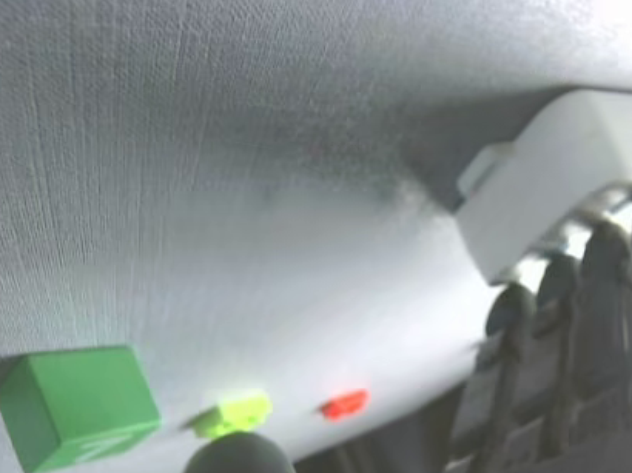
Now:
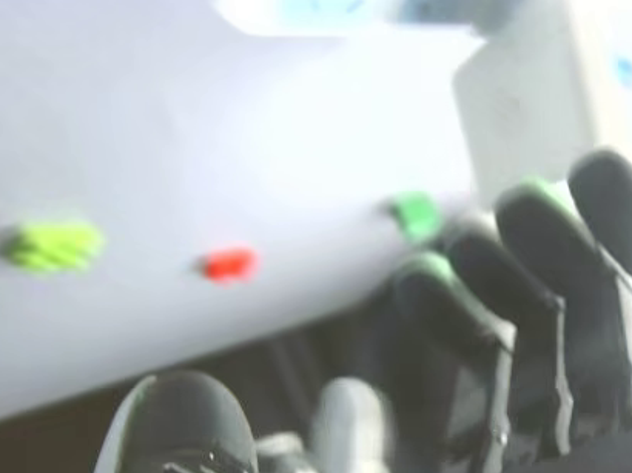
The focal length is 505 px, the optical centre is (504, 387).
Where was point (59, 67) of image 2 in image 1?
[320, 305]
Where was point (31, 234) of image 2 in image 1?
[219, 411]
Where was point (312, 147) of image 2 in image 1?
[453, 318]
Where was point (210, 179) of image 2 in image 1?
[370, 351]
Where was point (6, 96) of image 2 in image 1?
[271, 328]
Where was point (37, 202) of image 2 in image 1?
[239, 388]
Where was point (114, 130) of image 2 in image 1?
[328, 334]
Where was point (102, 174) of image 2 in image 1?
[298, 362]
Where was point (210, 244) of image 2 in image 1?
[339, 392]
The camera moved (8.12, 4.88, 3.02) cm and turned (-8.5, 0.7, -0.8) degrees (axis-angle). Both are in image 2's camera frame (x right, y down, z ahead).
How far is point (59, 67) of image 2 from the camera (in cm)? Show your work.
In image 1: (320, 305)
Lens distortion: too large to triangulate
Depth ≈ 17.8 cm
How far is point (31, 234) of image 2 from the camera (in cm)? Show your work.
In image 1: (219, 411)
Lens distortion: too large to triangulate
Depth ≈ 26.0 cm
